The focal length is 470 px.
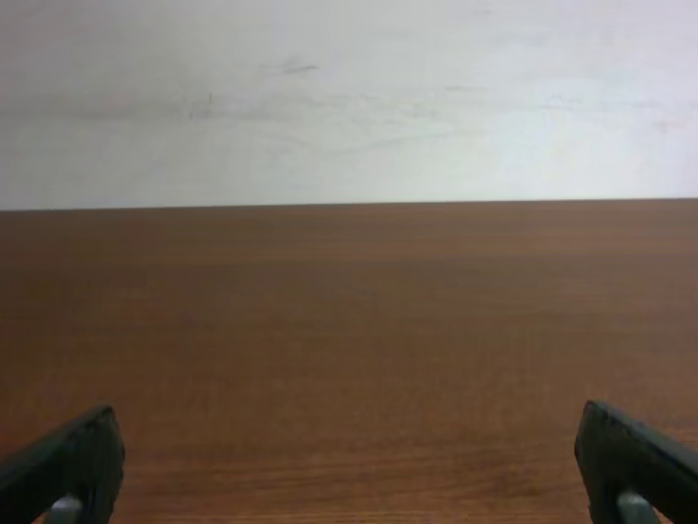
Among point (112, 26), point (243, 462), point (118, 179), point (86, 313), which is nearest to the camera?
point (243, 462)

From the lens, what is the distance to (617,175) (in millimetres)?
621

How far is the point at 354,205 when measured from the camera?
0.63m

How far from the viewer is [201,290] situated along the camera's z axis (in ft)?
1.52

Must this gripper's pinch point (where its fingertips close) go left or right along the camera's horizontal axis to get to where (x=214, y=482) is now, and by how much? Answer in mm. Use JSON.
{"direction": "left", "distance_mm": 80}

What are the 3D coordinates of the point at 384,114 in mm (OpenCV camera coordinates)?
(44, -182, 584)

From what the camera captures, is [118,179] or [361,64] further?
[118,179]

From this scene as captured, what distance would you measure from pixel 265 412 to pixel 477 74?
17.91 inches

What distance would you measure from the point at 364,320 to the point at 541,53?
38.9cm

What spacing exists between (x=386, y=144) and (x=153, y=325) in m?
0.35

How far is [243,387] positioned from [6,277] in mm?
324

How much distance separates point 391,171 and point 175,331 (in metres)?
0.34

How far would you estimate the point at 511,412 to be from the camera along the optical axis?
1.062 ft

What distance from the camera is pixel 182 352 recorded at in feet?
1.26

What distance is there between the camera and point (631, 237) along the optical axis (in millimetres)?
544

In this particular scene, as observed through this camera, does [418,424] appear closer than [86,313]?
Yes

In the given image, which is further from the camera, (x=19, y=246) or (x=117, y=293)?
(x=19, y=246)

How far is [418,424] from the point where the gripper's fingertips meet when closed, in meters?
0.24

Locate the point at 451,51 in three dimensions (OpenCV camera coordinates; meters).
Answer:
(0.120, -0.245, 0.549)

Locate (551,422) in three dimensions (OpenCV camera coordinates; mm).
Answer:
(137, 109, 315)

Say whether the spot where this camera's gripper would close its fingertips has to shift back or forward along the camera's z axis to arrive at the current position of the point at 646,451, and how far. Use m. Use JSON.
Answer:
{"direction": "back", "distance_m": 0.022}

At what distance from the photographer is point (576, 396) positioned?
336 millimetres

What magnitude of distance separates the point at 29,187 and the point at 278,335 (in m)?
0.46

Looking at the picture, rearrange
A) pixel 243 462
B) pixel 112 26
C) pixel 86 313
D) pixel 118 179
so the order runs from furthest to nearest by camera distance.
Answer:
pixel 118 179, pixel 112 26, pixel 86 313, pixel 243 462

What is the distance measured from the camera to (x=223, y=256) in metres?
0.52

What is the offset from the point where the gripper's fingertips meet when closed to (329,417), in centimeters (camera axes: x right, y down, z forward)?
(-1.4, 7.2, 22.8)

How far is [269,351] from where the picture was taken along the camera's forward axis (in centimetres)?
38.3
